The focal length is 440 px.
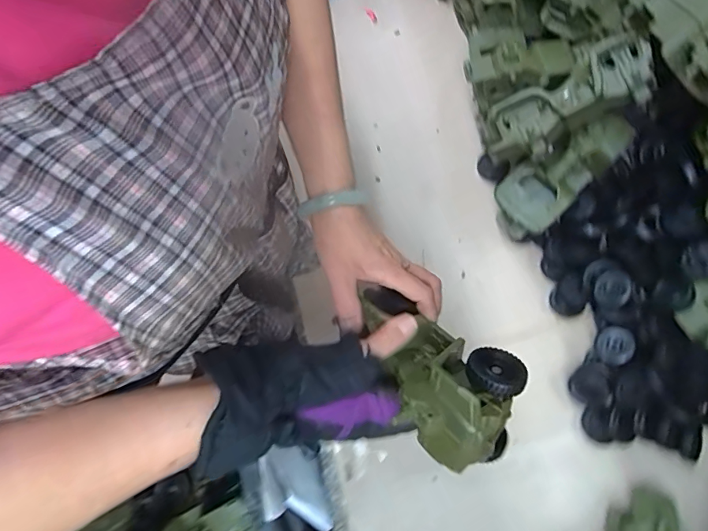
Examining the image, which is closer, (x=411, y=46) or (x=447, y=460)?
(x=447, y=460)

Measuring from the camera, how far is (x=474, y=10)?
64.1 centimetres

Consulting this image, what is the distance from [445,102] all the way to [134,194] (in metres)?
0.543

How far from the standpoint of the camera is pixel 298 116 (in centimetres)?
37.8

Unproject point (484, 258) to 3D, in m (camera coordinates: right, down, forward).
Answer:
(0.176, -0.009, 0.576)

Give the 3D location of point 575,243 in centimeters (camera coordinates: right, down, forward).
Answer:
(28.3, -2.8, 53.6)

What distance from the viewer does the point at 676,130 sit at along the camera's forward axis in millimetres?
491

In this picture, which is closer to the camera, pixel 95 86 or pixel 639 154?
pixel 95 86

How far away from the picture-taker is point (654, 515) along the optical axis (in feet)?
1.469

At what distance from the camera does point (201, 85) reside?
0.709 ft

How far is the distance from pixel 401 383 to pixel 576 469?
1.011ft

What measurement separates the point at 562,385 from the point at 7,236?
1.789 feet

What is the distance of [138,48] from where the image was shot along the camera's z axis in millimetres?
173

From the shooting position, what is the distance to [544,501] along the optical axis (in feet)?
1.657

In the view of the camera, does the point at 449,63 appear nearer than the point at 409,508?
No

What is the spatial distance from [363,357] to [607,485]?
0.393 metres

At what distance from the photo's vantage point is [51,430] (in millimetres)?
285

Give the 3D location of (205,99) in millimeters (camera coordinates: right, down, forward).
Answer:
(-74, -84, 226)

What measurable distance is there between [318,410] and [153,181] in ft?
0.633

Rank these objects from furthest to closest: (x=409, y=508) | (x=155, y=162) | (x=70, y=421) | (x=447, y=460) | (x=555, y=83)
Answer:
(x=409, y=508)
(x=555, y=83)
(x=447, y=460)
(x=70, y=421)
(x=155, y=162)

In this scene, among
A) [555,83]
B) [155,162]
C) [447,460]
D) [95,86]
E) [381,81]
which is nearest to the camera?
[95,86]

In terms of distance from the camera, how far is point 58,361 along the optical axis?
28.9 centimetres

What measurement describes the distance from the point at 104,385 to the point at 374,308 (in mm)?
257
